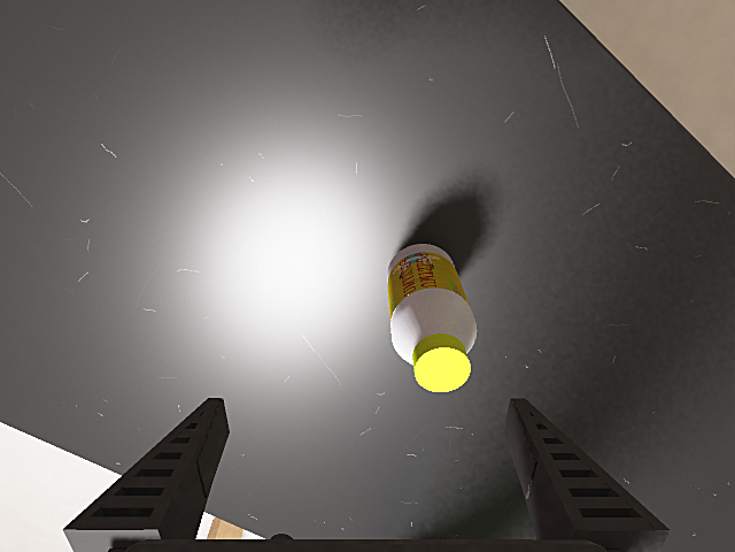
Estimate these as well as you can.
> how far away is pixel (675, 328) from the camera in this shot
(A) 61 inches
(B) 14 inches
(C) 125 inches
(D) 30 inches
B
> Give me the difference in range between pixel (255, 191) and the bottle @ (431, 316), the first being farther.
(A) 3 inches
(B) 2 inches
B
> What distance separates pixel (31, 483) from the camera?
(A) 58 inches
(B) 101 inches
A
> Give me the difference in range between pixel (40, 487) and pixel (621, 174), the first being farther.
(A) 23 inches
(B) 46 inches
B
